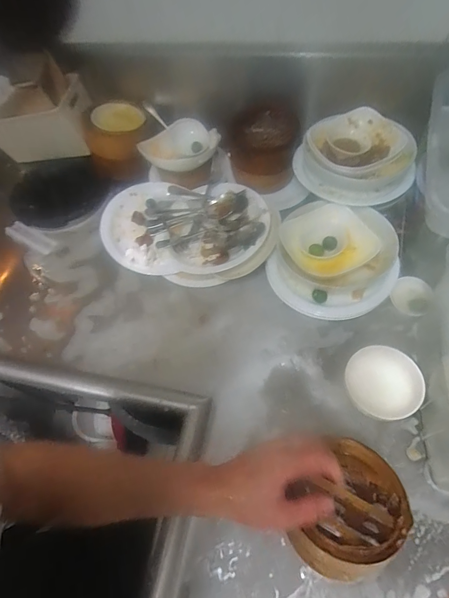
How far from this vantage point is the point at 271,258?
64.6cm

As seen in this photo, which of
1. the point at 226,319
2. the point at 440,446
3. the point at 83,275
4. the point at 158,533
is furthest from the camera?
the point at 83,275

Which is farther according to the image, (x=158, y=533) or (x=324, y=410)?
(x=324, y=410)

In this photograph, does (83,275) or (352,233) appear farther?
(83,275)

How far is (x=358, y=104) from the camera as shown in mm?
717

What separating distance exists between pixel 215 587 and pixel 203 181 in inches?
29.15

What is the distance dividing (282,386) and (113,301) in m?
0.360

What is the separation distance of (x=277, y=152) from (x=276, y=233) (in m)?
0.188

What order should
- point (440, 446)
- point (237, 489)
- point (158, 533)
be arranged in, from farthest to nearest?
point (440, 446) → point (158, 533) → point (237, 489)

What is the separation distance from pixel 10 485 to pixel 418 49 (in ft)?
2.997

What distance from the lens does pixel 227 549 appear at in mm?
460

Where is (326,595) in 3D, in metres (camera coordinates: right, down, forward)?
(0.129, 0.375, 0.430)

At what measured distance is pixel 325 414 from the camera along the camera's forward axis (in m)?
0.543

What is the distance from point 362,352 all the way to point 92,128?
29.03 inches

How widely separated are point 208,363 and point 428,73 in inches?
27.18

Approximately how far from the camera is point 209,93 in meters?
0.818

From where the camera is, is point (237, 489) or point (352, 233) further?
point (352, 233)

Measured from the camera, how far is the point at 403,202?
0.674 m

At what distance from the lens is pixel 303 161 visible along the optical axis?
0.698 m

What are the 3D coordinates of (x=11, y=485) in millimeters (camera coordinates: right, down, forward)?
(-206, 181, 331)

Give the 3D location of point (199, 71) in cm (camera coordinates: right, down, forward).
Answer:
(-5.4, -49.5, 74.2)

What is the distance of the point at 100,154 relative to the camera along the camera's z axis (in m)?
0.840

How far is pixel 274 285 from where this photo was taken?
0.633 metres
